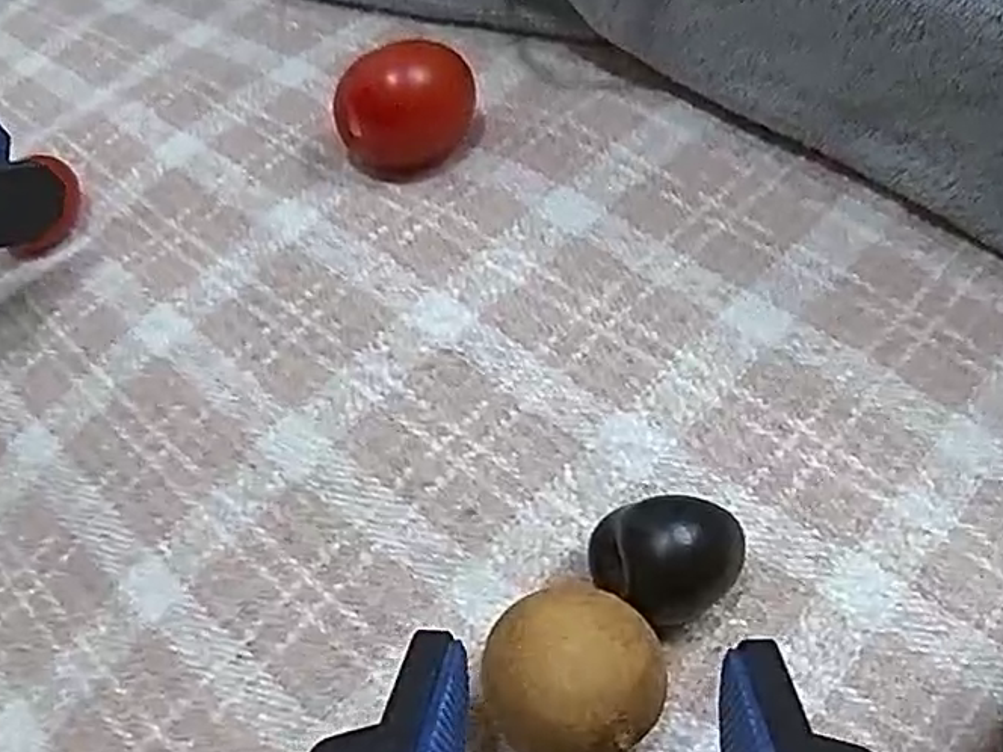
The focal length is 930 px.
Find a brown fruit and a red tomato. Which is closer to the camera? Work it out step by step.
Brown fruit: at (571, 657), depth ≈ 12.4 cm
Red tomato: at (404, 104), depth ≈ 19.6 cm
Depths: 12.4 < 19.6
Closer: brown fruit
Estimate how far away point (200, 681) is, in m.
0.149
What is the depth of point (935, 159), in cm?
18.5
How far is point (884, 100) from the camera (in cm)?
18.3
